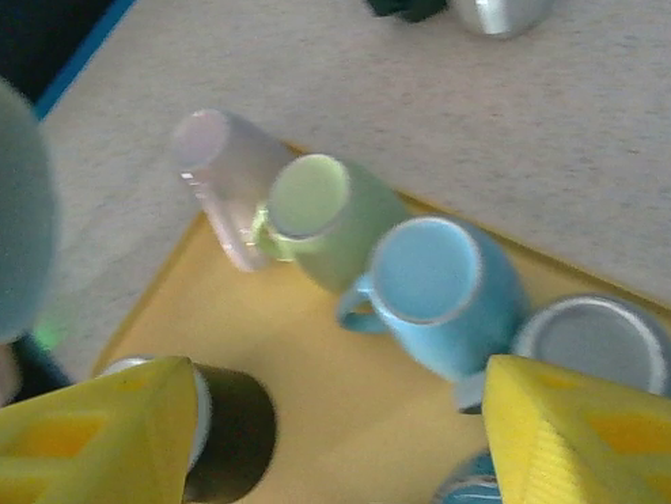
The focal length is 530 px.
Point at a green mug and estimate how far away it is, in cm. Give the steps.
Pixel: (326, 212)
Edges: (293, 262), (363, 168)
Size in pixels = √((363 − 293)² + (262 − 168)²) = 117 px
True size ≈ 6.9 cm
Distance from the camera = focal length × true size / size in pixels = 530 × 6.9 / 117 = 31.3 cm
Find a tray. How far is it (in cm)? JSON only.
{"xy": [372, 431], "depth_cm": 33.3}
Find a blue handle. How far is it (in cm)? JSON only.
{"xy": [363, 322], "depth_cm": 34.5}
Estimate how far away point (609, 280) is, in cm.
30.9
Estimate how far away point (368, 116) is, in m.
0.46
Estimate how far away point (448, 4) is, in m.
0.47
